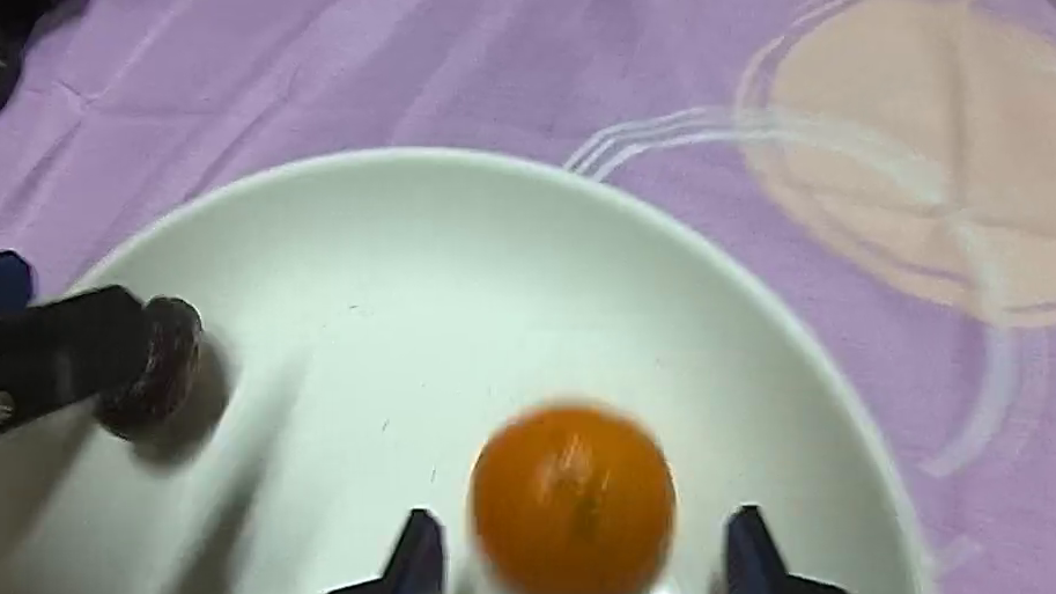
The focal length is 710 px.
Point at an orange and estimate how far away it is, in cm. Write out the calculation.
Location: (574, 504)
Edge pixels: (470, 508), (674, 508)
Span in the image = 674 - 470 = 204 px
True span ≈ 4.0 cm
Distance from the camera = focal length · true span / span in the image = 710 · 4.0 / 204 = 13.9 cm
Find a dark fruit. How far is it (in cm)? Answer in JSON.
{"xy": [167, 359], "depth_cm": 15.5}
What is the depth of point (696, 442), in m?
0.155
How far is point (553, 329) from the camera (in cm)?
17.3
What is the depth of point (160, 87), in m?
0.277
